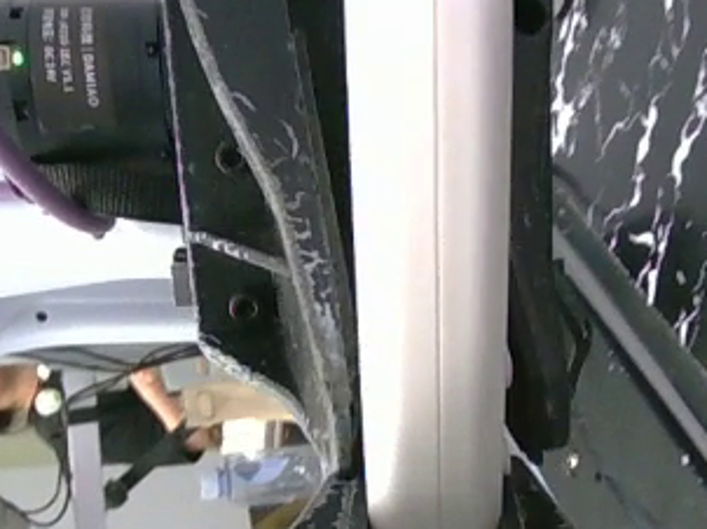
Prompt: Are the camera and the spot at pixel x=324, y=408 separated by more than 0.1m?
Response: yes

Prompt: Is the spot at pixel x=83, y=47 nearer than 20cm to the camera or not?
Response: no

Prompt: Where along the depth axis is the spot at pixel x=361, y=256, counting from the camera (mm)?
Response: 99mm

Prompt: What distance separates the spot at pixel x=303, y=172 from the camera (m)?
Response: 0.144m

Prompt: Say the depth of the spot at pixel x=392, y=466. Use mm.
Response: 103mm

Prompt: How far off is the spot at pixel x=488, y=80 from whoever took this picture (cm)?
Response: 9.2cm

